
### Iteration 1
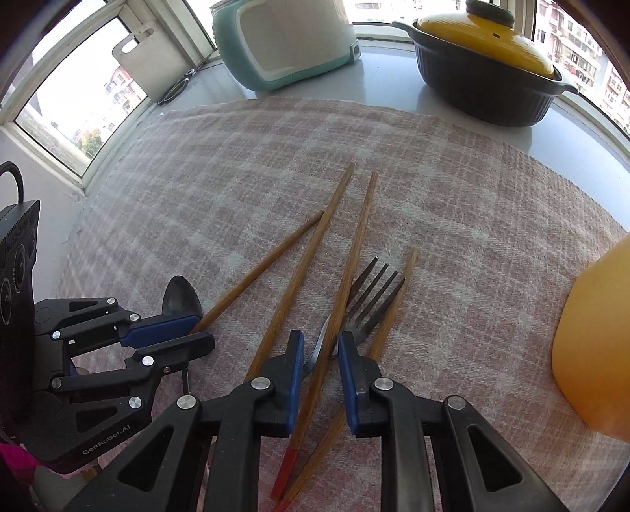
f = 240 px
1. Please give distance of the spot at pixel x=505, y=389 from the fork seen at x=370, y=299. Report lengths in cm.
10.1
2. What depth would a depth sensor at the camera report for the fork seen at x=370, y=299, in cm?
13.2
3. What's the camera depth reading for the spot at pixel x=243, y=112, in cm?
23.3

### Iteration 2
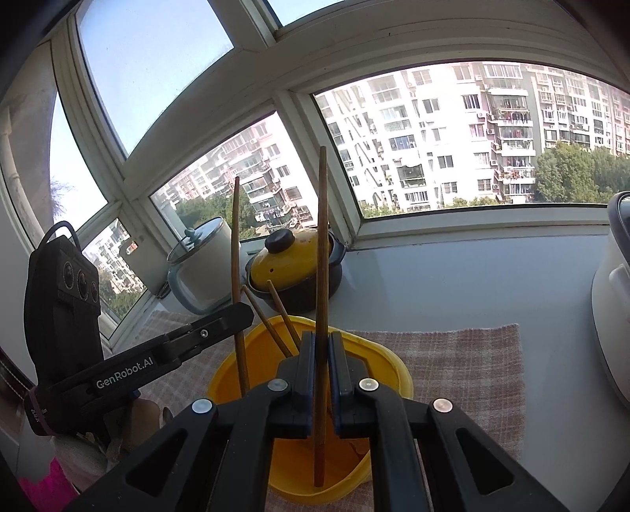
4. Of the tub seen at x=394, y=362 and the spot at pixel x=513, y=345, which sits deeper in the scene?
spot at pixel x=513, y=345
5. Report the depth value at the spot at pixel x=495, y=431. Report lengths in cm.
15.3
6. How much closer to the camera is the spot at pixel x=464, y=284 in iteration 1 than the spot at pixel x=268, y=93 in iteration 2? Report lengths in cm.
19.4
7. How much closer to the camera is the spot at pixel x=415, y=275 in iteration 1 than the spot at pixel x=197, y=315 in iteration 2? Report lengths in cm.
40.8
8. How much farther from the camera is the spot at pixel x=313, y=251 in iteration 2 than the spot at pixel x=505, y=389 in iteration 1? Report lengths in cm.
27.6
